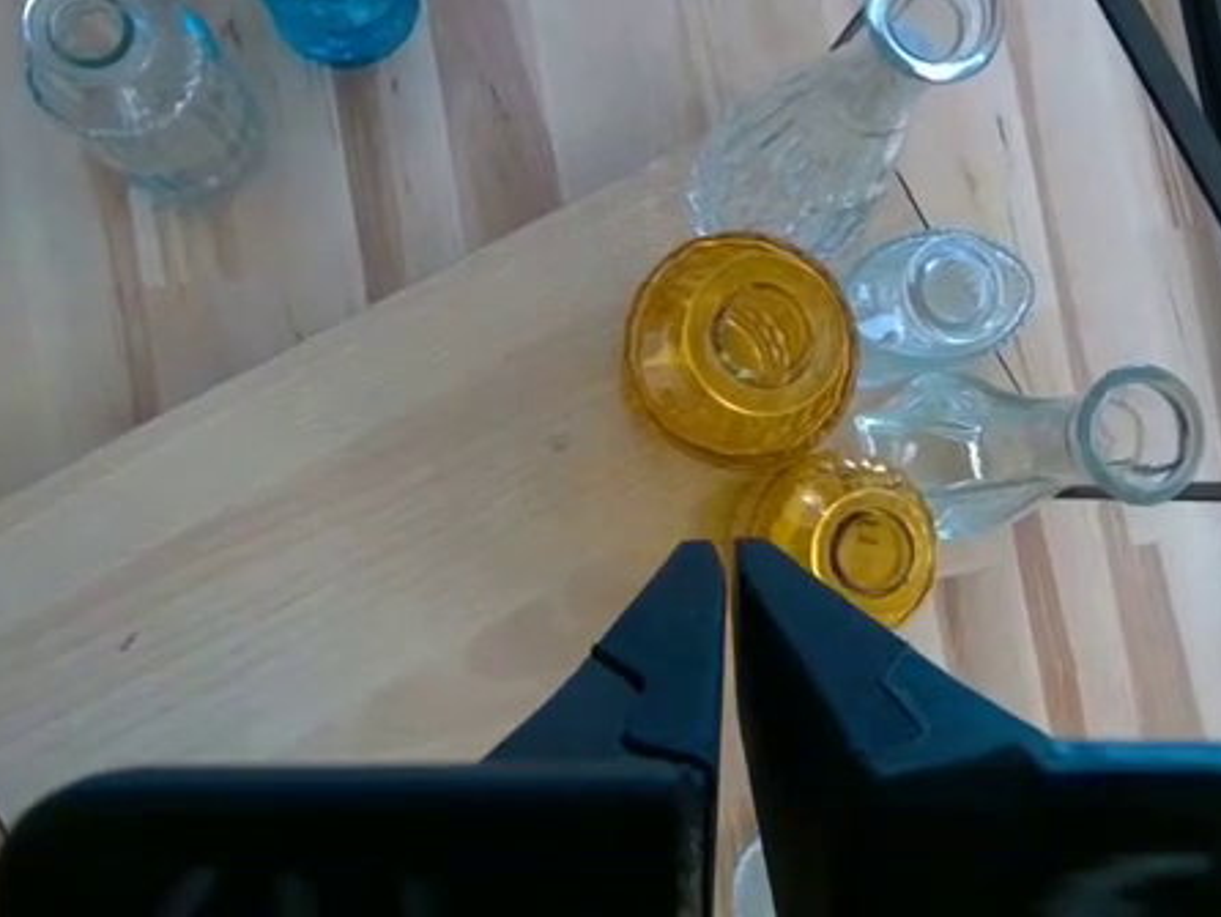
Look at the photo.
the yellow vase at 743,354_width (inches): 2.7
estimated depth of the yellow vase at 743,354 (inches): 9.9
